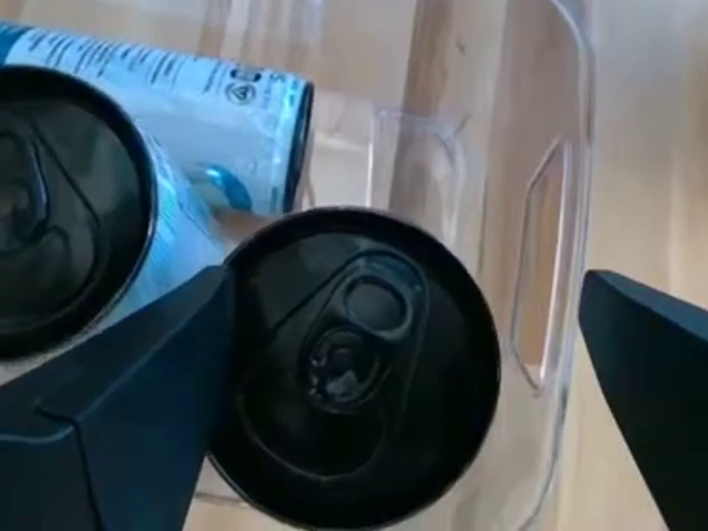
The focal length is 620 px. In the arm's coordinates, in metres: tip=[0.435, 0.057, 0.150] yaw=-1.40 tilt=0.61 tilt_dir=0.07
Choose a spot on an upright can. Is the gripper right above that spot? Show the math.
Upright can: pixel (350, 336)
Going straight down, the gripper lands at: (416, 294)
Error right in the image ≈ -0.011 m
Error up in the image ≈ -0.007 m
Image right, in the arm's axes = (cos(yaw), sin(yaw)) = (cos(-1.40), sin(-1.40)) = (0.170, -0.985)
Image up, in the arm's axes = (-sin(yaw), cos(yaw)) = (0.985, 0.170)
Move = error right × image right + error up × image up = -0.011 × (0.170, -0.985) + (-0.007) × (0.985, 0.170) = (-0.009, 0.010) m
New position = tip + move = (0.435, 0.057) + (-0.009, 0.010) = (0.426, 0.067) m
Length of the move = √((-0.009)² + 0.010²) = 0.013 m
Lined up (within 0.02 m)? 0.013 < 0.02, so yes
